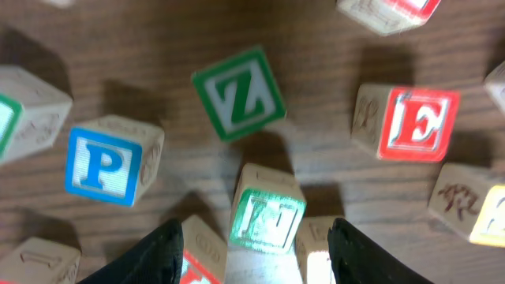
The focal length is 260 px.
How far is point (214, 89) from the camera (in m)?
0.100
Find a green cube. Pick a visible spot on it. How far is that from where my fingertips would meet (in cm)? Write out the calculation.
Where the fingertips would meet: at (251, 232), depth ≈ 9.5 cm
Green cube: at (235, 86), depth ≈ 10.0 cm
Forward = object depth - fingertip depth = 10.0 - 9.5 = 0.5 cm
Right of the fingertips ≈ -0.6 cm
Down from the fingertips ≈ -5.5 cm
Distance = √(forward² + right² + down²) = √(0.5² + (-0.6)² + (-5.5)²) = 5.6 cm
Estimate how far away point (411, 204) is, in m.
0.150
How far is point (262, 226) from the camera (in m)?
0.115
